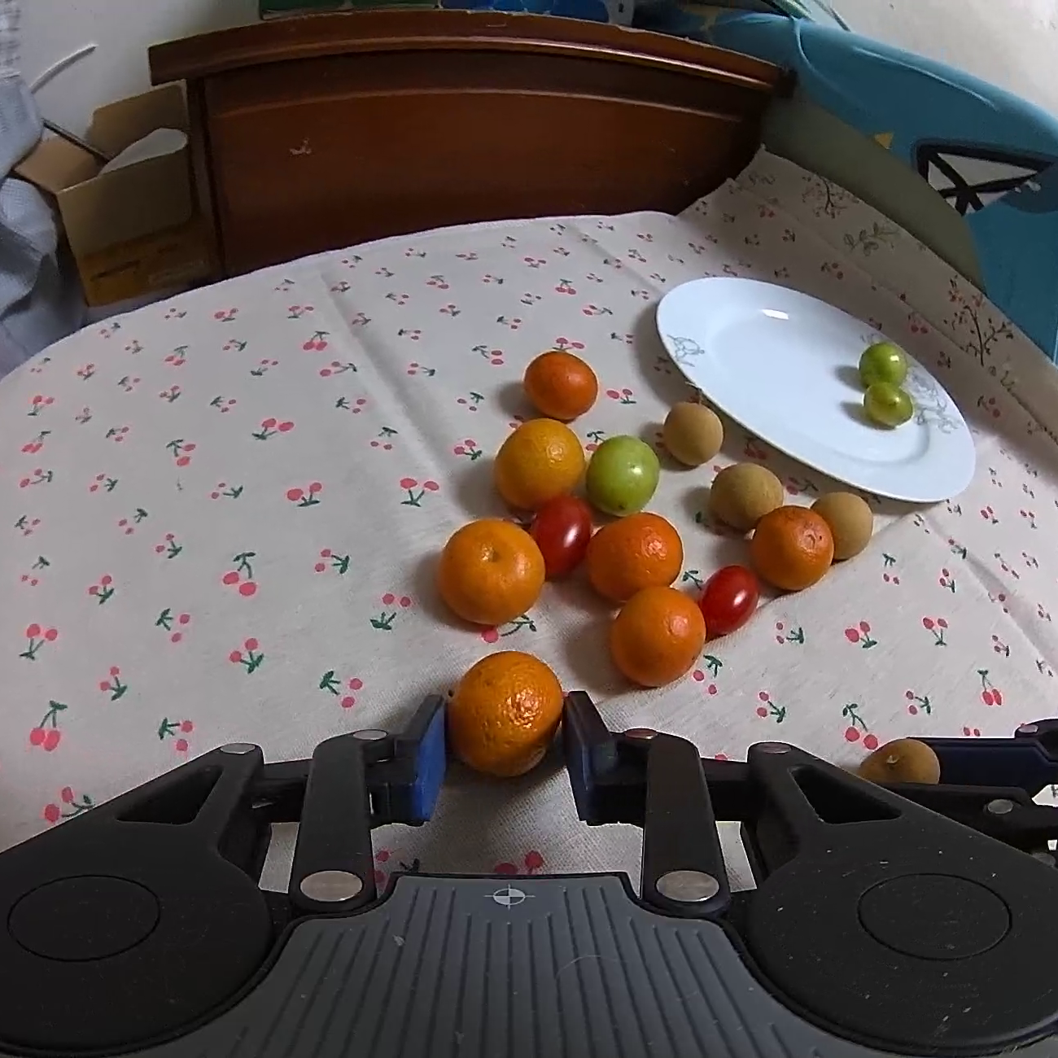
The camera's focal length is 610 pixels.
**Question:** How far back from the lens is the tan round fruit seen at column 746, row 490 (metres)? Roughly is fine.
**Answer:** Roughly 0.22 m.

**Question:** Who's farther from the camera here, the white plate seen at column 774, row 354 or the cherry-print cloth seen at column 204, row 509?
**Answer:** The white plate.

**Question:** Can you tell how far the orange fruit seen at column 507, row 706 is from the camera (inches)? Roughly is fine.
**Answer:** Roughly 5 in.

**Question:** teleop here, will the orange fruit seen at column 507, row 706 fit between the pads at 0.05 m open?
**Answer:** Yes.

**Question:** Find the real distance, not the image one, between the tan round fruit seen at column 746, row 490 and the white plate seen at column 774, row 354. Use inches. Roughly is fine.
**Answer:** Roughly 6 in.

